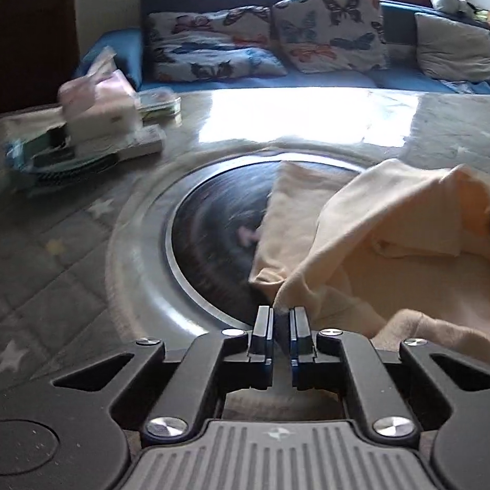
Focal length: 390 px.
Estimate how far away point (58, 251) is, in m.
0.280
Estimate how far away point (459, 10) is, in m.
2.130
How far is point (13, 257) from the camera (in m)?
0.266
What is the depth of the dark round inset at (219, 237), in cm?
32.7
